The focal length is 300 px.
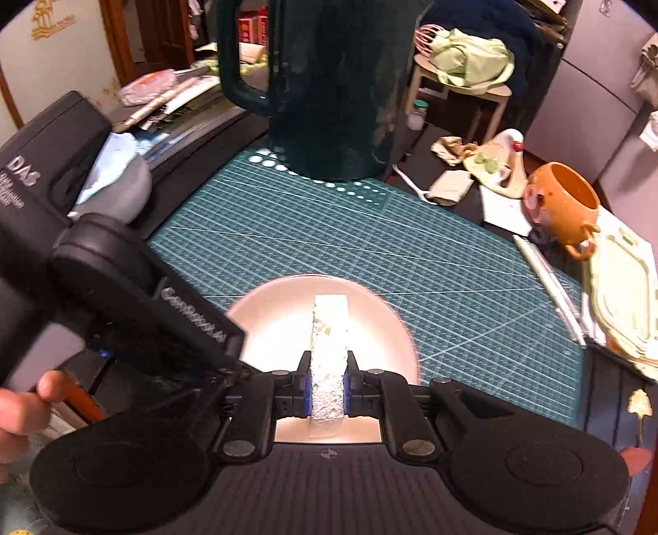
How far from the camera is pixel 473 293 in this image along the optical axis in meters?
0.265

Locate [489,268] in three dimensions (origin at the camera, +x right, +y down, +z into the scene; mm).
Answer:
(163, -19, 281)

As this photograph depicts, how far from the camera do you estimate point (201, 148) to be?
1.161 ft

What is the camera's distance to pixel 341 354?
116 mm

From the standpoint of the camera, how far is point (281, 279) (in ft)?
0.612

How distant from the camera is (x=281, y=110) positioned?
0.914 ft

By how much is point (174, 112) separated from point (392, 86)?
0.887 feet

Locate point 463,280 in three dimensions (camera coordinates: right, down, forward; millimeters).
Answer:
(127, -6, 271)

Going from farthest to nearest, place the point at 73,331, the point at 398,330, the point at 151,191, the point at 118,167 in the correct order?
the point at 151,191
the point at 118,167
the point at 398,330
the point at 73,331

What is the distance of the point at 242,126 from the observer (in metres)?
0.381

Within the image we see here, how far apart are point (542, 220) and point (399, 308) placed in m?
0.221

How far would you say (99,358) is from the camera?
0.211 m

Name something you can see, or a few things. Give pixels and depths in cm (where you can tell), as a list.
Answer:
- white sponge (329,329): 12.2 cm
- orange mug (564,205): 26.3 cm
- white pen (551,283): 26.4 cm
- pale lid (625,287)
- dark green kettle (329,82): 23.5 cm
- black box (37,164)

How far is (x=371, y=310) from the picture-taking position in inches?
7.18

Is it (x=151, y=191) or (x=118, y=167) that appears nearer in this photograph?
(x=118, y=167)

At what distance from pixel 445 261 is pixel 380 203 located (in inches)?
3.62

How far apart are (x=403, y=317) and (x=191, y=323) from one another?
7.26 inches

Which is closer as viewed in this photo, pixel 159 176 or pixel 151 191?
pixel 151 191
